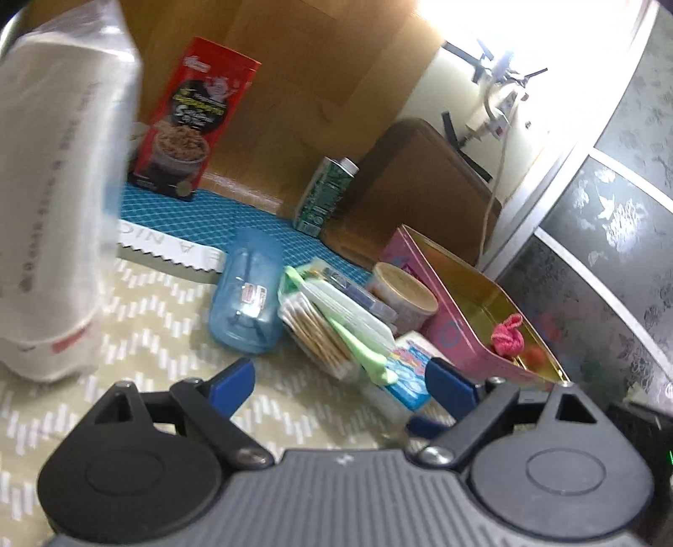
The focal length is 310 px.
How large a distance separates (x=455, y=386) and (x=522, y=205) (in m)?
0.71

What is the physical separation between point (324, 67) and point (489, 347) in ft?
1.71

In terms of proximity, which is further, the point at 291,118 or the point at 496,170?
the point at 496,170

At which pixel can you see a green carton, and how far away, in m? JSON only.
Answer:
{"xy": [326, 195], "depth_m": 0.451}

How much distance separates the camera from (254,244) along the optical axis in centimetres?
26.9

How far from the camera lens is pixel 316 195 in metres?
0.45

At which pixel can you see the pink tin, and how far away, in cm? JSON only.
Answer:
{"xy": [452, 326], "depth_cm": 32.5}

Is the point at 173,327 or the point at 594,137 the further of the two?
the point at 594,137

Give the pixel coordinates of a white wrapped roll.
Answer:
(54, 201)

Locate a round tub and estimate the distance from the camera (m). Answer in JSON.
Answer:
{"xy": [401, 294], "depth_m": 0.316}

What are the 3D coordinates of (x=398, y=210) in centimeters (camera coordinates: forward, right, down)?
(56.1, 10.2, -14.2)

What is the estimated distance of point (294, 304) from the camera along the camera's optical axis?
0.693 ft

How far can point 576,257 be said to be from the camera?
568 millimetres

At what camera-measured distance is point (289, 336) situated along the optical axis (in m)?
0.25

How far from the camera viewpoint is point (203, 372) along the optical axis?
17.5cm

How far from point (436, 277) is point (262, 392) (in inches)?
10.22

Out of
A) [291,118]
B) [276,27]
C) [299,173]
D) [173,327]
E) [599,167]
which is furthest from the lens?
[599,167]

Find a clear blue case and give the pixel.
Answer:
[248, 290]

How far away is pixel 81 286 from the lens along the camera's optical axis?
104 mm

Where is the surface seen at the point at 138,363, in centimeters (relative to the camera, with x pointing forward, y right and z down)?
(14.9, -11.6, 4.3)

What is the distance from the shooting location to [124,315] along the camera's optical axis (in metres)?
0.17

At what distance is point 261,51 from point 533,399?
1.532 feet

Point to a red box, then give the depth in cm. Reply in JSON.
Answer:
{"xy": [189, 121], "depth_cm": 27.7}
